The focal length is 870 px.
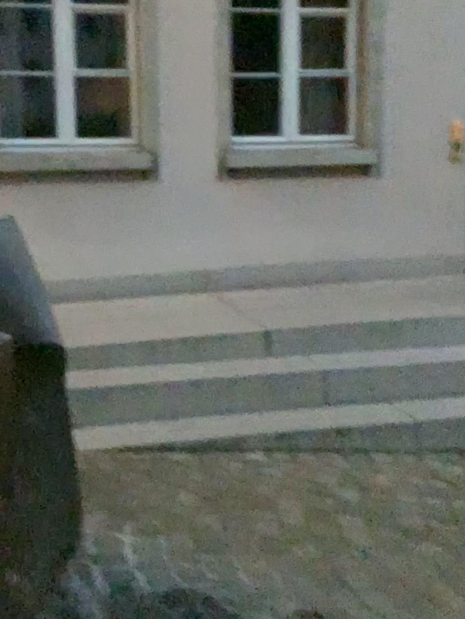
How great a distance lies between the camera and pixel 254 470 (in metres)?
3.43

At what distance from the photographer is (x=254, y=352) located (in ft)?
13.9

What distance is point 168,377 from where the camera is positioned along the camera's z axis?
3.93 m

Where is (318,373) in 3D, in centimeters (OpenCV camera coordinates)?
(41, 30, 419)

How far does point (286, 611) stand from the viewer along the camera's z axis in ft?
8.15

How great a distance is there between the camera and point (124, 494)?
310 cm

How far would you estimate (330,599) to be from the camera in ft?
8.47

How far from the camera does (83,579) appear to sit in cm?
251

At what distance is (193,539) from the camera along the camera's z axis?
284cm

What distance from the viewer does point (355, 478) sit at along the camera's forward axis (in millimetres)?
3454
